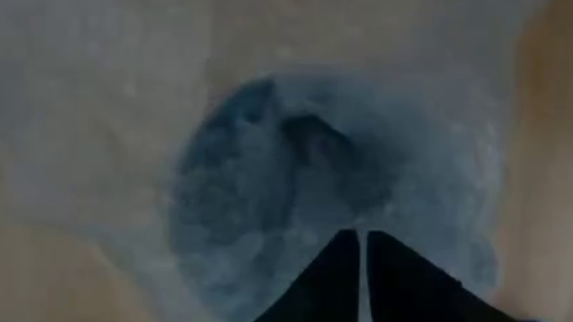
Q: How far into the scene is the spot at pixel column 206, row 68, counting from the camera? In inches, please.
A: 8.6 inches from the camera.
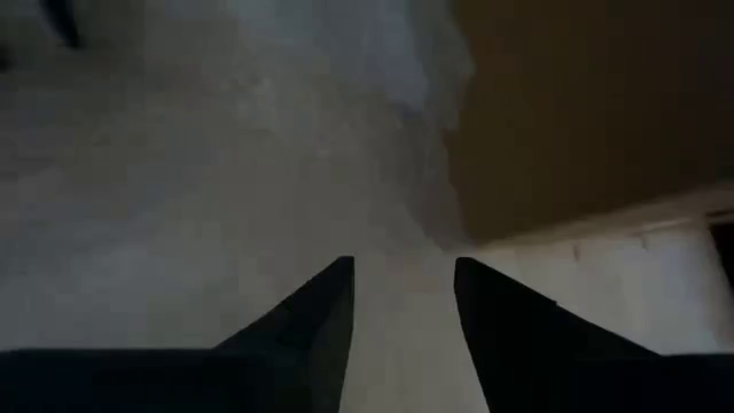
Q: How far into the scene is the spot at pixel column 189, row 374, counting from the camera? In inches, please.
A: 1.4 inches from the camera.
